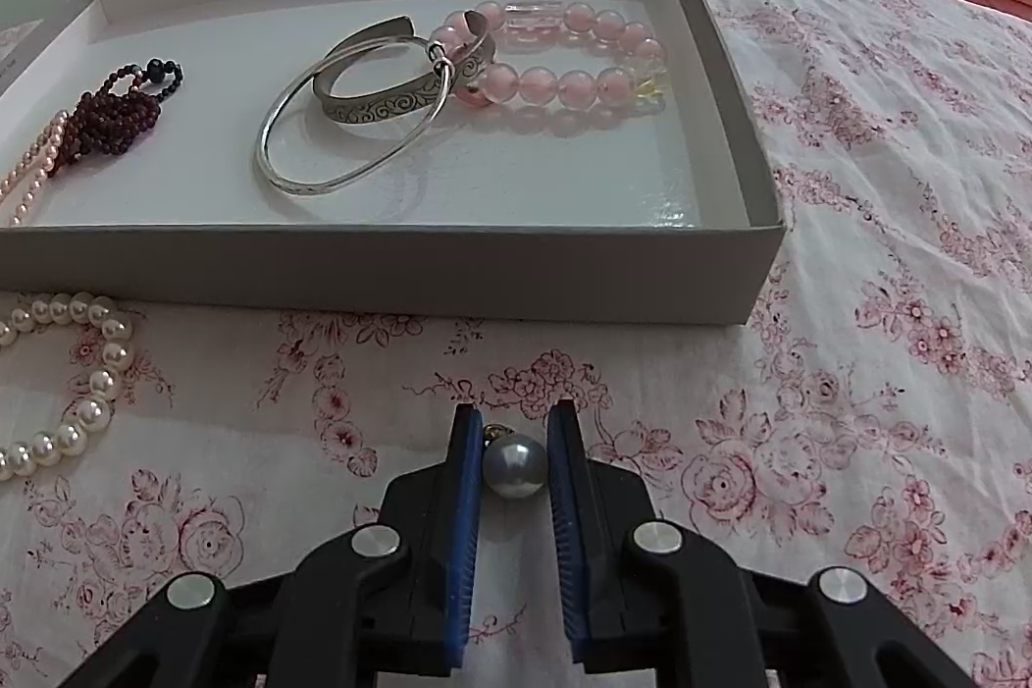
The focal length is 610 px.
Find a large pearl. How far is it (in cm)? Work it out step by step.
Position in the image: (513, 461)
Opposite edges: (514, 434), (514, 499)
Size in pixels = 499 - 434 = 65 px
Physical size ≈ 1.3 cm
Distance from the camera = focal length * physical size / size in pixels = 610 * 1.3 / 65 = 12.2 cm
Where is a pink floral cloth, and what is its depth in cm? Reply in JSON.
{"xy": [1008, 378], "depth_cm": 12.7}
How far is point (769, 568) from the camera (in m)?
0.105
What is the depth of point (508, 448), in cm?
11.8
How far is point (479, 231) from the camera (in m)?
0.118
